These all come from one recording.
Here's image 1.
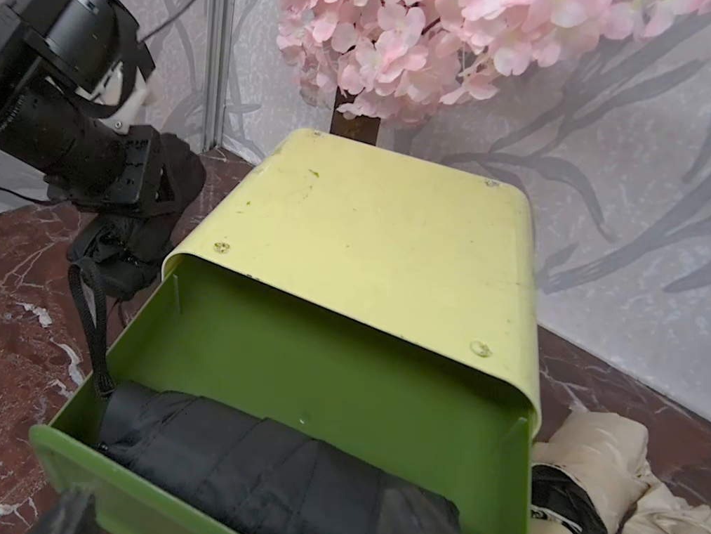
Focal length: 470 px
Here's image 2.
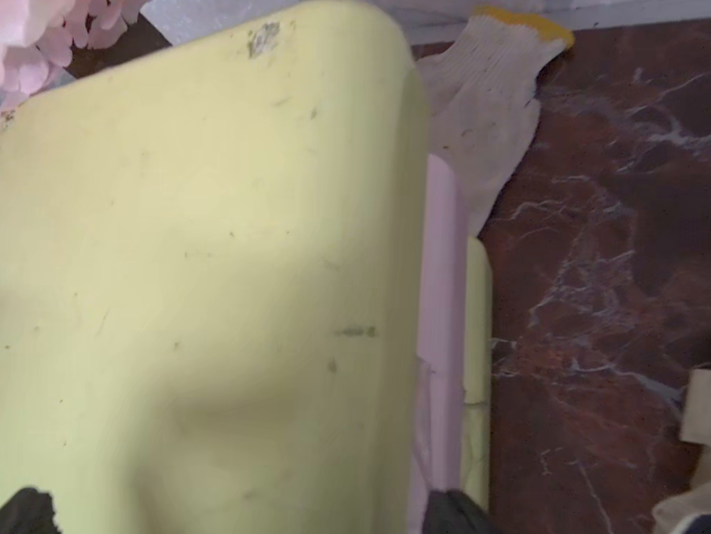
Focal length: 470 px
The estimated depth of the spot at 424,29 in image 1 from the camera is 16 inches.
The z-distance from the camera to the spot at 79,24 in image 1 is 10 inches.
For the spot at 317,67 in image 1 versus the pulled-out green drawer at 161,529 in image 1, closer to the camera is the pulled-out green drawer at 161,529 in image 1.
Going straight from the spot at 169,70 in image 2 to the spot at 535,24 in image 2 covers 12 inches.
